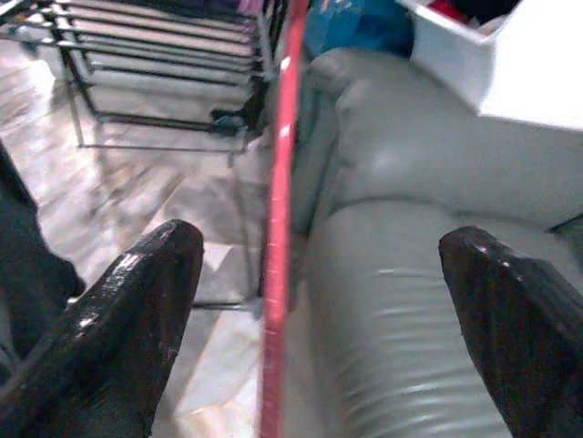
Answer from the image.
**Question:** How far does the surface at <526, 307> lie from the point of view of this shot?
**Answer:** The surface at <526, 307> sits about 67 millimeters away.

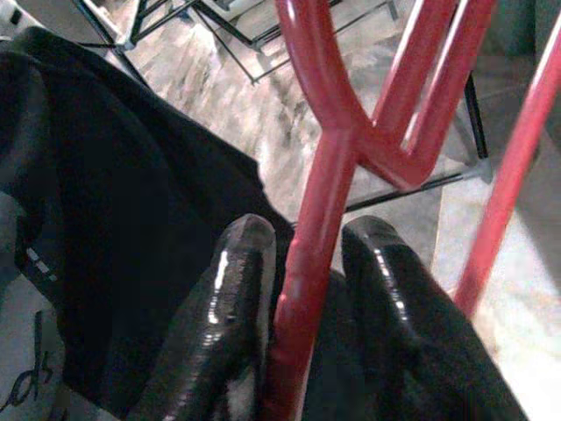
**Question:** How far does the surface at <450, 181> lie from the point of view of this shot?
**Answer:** The surface at <450, 181> sits about 795 millimeters away.

